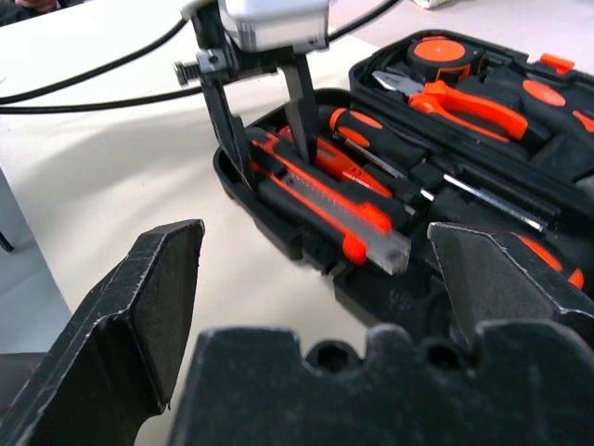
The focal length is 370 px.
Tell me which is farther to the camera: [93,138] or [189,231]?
[93,138]

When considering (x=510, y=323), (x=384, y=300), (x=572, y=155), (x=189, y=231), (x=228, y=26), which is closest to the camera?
(x=510, y=323)

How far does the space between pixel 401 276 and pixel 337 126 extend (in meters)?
0.135

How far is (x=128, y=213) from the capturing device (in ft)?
0.868

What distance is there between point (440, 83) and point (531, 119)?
0.074m

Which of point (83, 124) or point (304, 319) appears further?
point (83, 124)

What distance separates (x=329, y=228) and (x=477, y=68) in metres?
0.235

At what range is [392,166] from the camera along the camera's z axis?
9.94 inches

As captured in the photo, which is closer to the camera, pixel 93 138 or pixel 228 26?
pixel 228 26

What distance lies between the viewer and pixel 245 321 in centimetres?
20.3

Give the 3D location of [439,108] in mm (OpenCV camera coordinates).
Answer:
(111, -84, 281)

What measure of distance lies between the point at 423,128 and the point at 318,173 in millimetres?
91

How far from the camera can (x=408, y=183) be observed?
0.238m

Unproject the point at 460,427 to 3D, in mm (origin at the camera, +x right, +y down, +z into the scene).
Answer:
(19, 24, 41)

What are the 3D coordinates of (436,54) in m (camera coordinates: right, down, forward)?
(0.126, -0.145, 0.324)

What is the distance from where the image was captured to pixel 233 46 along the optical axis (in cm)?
19.5

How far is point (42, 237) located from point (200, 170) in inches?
4.78

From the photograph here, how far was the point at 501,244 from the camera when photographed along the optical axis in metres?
0.073

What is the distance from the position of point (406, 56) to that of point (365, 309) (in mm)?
252

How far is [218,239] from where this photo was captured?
0.792 ft

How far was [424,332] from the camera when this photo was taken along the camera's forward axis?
0.576 feet

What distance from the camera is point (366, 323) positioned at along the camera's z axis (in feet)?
0.640

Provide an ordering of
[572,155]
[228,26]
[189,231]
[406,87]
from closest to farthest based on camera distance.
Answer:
[189,231] → [228,26] → [572,155] → [406,87]
